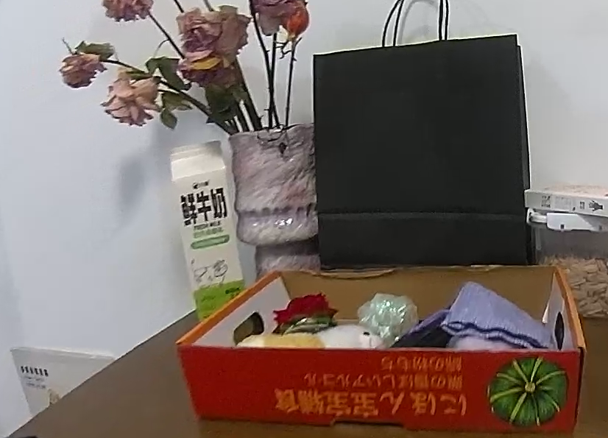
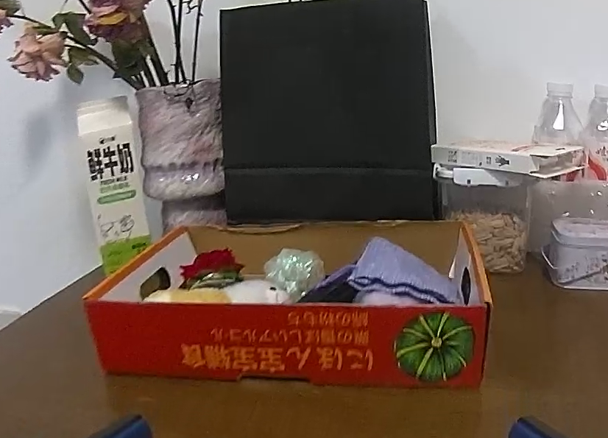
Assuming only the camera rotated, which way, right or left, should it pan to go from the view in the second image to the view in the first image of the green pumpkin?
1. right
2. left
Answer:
2.
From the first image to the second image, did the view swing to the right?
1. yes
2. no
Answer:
1.
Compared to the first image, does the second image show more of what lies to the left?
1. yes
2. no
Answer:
2.
